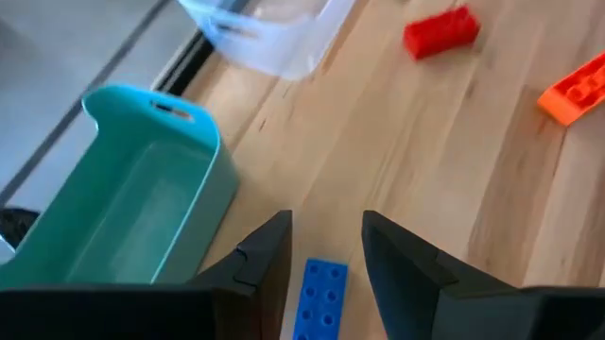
Operator: Do we move right or left to line up with the orange block @ (577,93)?
Robot: right
Operator: Which way should I jog the tool to line it up with the red block @ (446,31), left or right?
Robot: right
Operator: Quick check: fingertips to the blue block @ (324,282), along the approach axis, how far?
Robot: approx. 9.6 cm
Operator: What vertical correction in the tool frame aligns the tool tip with the orange block @ (577,93)?
Robot: up by 3.1 cm
